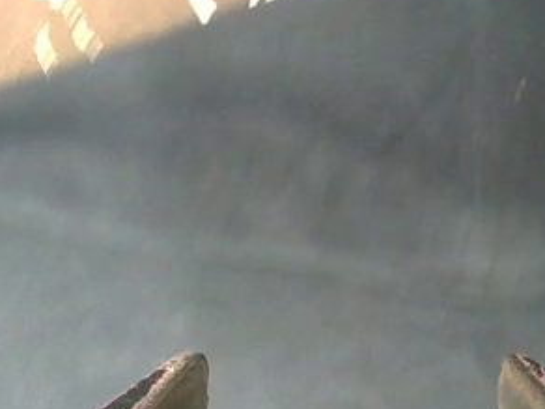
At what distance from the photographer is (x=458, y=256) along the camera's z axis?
20.4 cm

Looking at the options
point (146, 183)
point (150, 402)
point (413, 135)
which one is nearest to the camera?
point (150, 402)

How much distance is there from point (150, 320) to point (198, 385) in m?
0.091

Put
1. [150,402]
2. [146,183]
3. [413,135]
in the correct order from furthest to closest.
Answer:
[146,183], [413,135], [150,402]

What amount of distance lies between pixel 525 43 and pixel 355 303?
86mm

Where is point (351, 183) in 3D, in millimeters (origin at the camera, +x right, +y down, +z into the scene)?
(23, -6, 210)

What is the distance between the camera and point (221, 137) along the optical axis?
219mm

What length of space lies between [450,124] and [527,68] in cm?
2.5

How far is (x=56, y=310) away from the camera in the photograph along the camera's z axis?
24.1 cm

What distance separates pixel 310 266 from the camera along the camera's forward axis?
216 millimetres

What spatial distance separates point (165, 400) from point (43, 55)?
0.470ft

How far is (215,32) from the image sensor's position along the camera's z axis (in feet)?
0.710

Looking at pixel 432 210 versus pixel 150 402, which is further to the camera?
pixel 432 210

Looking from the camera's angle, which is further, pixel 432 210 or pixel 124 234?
pixel 124 234

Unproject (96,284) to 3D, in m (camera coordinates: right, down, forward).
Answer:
(-0.055, 0.026, 0.236)

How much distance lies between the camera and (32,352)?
0.245 meters

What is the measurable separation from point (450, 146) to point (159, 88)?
86mm

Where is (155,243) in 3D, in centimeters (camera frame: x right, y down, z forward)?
(-3.5, 1.2, 22.9)

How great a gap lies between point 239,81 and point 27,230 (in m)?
0.084

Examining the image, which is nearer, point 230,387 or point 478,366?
point 478,366

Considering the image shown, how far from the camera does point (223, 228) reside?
0.730 feet

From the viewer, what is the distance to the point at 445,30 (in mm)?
199

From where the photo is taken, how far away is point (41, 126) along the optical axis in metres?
0.234
